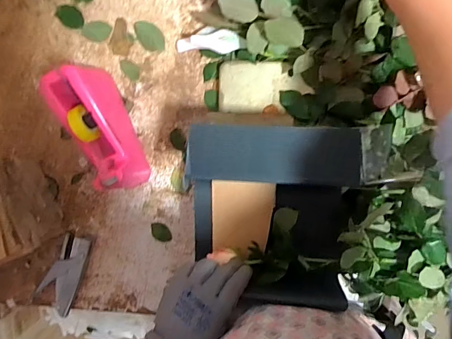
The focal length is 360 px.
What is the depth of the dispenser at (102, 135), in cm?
55.6
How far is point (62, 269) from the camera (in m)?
0.617
